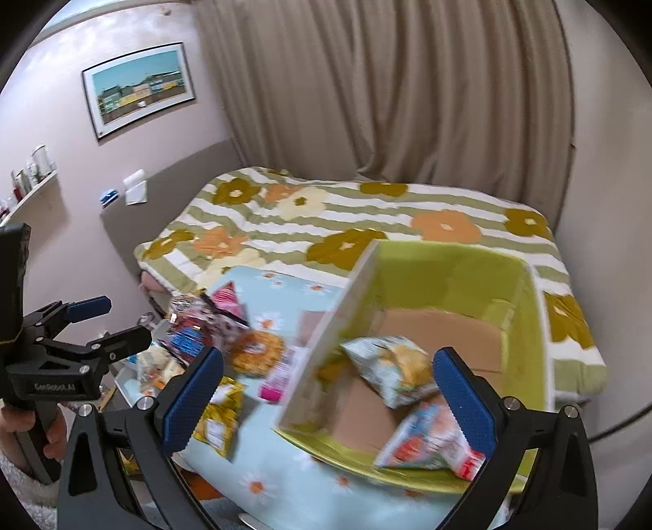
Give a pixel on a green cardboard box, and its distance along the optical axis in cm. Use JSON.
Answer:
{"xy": [452, 277], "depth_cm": 36.1}

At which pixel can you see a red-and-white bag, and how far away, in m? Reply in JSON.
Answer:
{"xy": [432, 444], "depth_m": 0.184}

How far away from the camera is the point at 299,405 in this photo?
230mm

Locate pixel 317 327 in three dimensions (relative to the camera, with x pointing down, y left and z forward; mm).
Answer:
(79, 15, 397)

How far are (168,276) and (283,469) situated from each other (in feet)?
3.003

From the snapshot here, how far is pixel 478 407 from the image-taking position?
6.6 centimetres

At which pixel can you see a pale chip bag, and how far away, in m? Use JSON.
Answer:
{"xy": [393, 369], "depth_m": 0.273}

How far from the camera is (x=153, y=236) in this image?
1189 mm

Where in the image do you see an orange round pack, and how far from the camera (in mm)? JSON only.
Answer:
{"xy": [257, 351], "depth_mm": 384}

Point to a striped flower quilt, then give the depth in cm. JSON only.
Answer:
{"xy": [367, 220], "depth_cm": 103.2}

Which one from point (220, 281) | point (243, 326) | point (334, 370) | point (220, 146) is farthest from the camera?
point (220, 146)

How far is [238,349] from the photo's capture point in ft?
1.277

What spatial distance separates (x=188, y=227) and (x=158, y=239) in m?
0.202

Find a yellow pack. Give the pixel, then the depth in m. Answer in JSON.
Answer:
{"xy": [218, 416], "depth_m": 0.288}

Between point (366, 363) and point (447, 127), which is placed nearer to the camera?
point (366, 363)

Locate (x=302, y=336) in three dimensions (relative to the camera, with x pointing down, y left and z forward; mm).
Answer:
(92, 38, 394)

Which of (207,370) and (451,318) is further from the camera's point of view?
(451,318)

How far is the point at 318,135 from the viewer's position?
1415 millimetres

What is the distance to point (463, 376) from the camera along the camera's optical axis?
82 mm

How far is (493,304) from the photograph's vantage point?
0.340 metres

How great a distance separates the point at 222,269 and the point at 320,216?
1.651 ft

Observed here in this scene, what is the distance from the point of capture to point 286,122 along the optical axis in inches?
56.64

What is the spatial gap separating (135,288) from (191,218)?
58.7 cm
